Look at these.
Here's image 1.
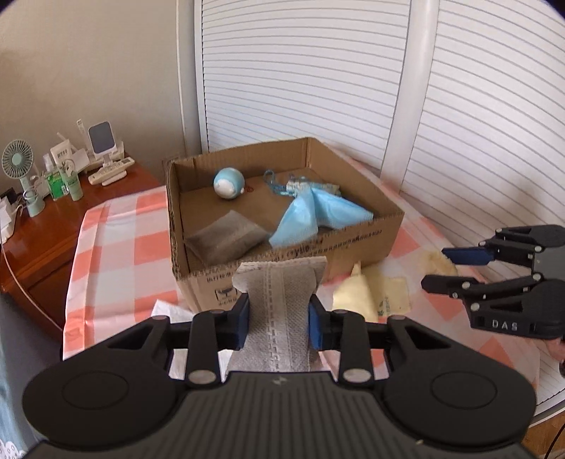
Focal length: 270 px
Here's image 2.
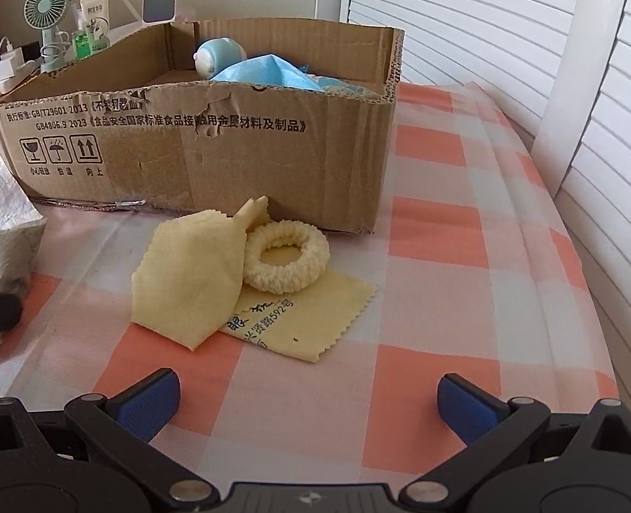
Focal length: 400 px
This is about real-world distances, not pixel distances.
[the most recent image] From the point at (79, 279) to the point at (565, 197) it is 373 millimeters.
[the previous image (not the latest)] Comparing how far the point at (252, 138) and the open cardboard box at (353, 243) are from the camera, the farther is the point at (252, 138).
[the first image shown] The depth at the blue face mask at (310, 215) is 302 millimeters.
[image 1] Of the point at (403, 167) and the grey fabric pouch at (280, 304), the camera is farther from the point at (403, 167).
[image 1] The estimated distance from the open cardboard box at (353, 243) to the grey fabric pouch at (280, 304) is 157 millimeters.
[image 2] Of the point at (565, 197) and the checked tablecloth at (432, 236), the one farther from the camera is the point at (565, 197).
